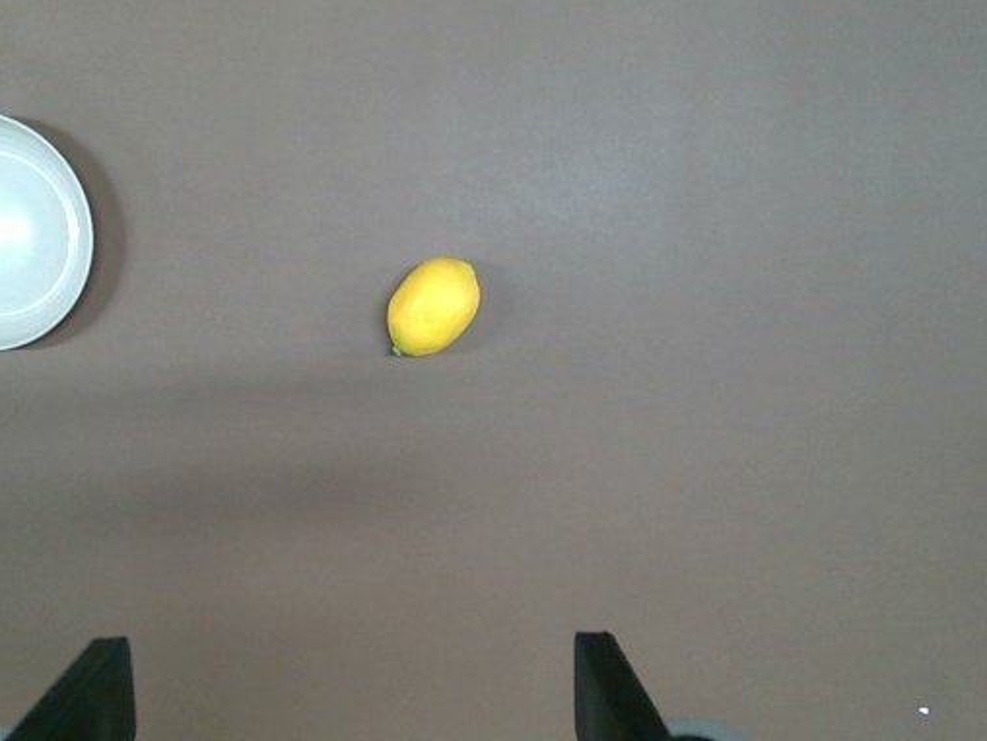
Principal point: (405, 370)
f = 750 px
Prompt: Using a camera-centered coordinate system with x right, y down, z forward, where is the yellow lemon, in m?
Response: (0.023, -0.050, 0.586)

